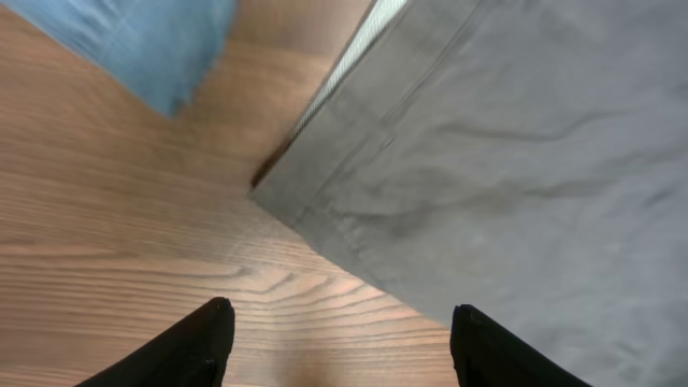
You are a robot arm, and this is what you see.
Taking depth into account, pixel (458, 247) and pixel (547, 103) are 5.0 in apart.
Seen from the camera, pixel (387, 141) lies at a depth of 9.9 in.
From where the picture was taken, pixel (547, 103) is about 9.8 in away.
